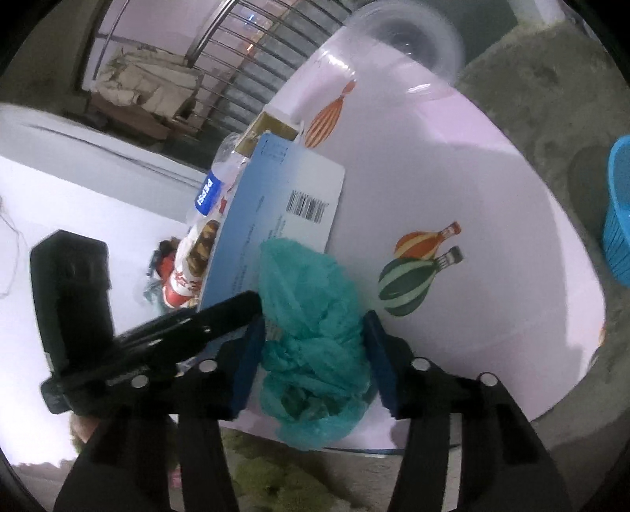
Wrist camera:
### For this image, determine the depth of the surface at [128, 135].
Looks like 1293 millimetres.

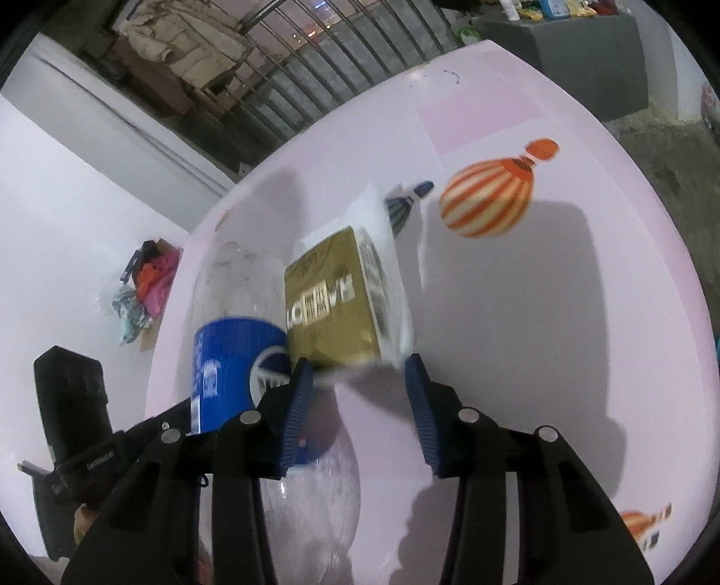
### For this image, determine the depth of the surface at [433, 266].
Looks like 149 millimetres.

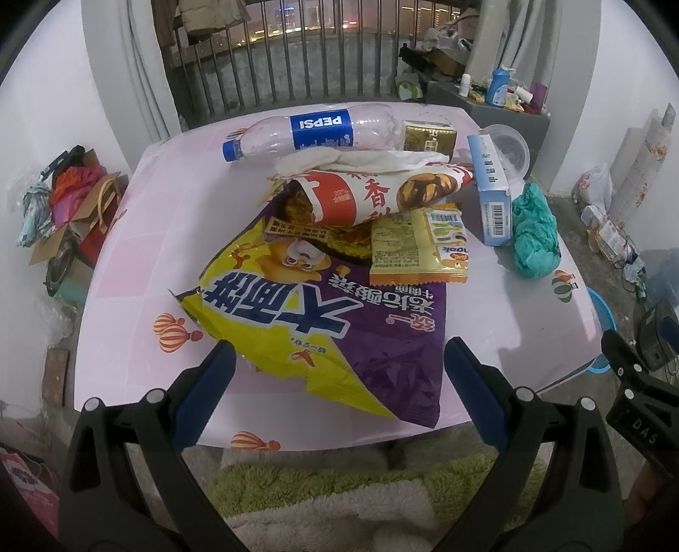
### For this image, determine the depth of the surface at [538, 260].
Looks like 186 millimetres.

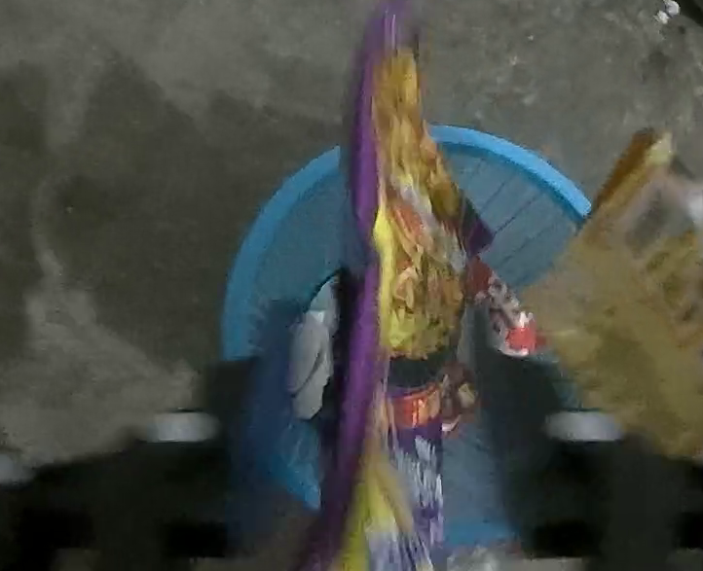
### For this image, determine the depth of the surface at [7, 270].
Looks like 505 millimetres.

